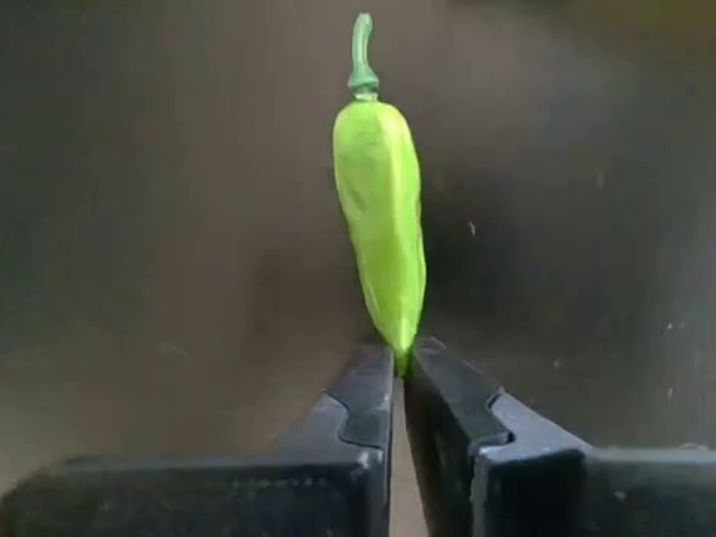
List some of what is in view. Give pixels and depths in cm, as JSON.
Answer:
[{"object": "green chilli", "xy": [378, 209], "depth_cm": 10.5}]

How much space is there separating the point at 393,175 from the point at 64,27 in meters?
0.10

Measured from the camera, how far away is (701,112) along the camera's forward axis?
109mm

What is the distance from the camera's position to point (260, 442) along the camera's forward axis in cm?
13.6

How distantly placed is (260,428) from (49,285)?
0.244ft

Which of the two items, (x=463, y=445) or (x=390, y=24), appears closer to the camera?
(x=463, y=445)

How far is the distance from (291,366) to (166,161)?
0.07 meters

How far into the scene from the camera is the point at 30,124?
13.3 cm

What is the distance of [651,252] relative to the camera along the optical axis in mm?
116

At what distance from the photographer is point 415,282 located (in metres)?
0.11

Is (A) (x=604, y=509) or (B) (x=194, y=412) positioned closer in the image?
(A) (x=604, y=509)

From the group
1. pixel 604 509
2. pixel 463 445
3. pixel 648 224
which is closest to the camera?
pixel 604 509

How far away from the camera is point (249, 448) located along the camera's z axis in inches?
5.39

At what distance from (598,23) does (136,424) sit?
16.2 centimetres

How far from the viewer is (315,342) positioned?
0.434ft

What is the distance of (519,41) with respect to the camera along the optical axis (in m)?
0.11

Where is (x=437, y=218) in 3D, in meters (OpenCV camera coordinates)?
(0.020, -0.012, 0.121)

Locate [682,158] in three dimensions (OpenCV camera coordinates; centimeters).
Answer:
(7.5, -2.5, 11.2)
